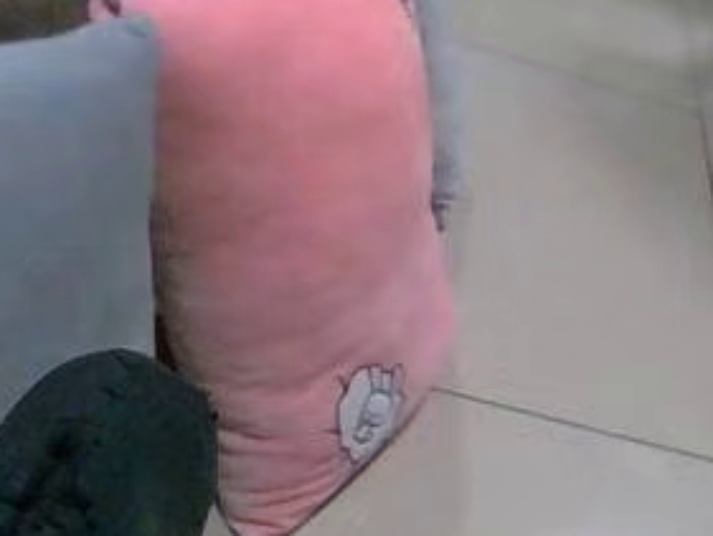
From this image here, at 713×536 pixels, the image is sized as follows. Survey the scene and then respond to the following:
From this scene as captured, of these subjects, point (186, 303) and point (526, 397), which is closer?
point (186, 303)

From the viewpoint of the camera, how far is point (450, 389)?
33.51 inches

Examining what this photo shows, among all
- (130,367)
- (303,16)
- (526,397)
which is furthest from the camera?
(526,397)

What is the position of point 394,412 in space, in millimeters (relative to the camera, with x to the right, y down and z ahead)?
(27, 106, 752)

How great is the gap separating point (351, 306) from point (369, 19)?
0.177 metres

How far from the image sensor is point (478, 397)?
85.1cm

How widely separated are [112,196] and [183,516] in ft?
1.229

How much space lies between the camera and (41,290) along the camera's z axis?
427 mm

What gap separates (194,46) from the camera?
1.791 ft

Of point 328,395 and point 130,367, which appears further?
point 328,395

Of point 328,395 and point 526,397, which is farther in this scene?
point 526,397

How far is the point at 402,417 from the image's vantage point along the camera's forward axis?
0.766m

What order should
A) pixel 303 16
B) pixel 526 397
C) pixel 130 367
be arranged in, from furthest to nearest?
pixel 526 397 > pixel 303 16 > pixel 130 367

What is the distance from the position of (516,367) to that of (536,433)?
6.9cm

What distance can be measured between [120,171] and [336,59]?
19.2cm

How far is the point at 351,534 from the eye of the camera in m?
0.742

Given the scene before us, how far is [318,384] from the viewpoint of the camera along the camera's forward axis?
2.206 ft

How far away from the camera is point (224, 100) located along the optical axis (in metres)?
0.558

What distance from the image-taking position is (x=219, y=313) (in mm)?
618

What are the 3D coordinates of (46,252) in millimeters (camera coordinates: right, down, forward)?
(-122, -5, 428)

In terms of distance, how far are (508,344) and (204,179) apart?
1.335 ft

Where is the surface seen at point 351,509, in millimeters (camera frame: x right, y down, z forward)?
(-4, 176, 755)

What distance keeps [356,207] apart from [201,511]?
542 millimetres
